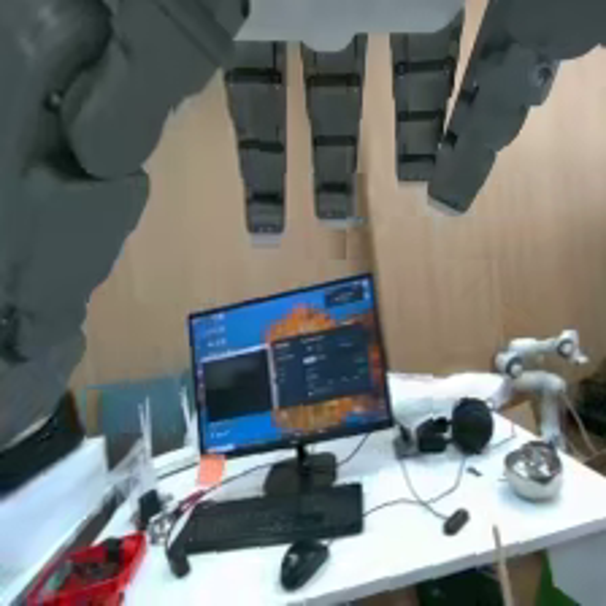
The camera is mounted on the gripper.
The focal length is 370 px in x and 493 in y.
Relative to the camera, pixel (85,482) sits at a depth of 112 centimetres.
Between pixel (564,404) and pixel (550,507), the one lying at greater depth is pixel (564,404).
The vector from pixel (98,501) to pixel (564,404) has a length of 284 centimetres.
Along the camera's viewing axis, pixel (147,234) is 255 centimetres out.
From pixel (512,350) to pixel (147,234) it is 251 centimetres.
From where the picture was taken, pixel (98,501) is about 117 centimetres away.
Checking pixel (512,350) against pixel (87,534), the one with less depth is pixel (87,534).
